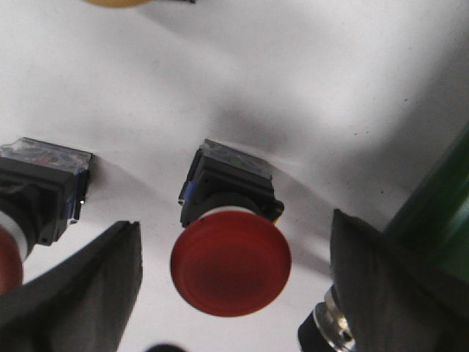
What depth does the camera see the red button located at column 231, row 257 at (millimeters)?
Looks like 110 millimeters.
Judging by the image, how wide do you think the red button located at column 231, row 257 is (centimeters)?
About 3.7 centimeters across.
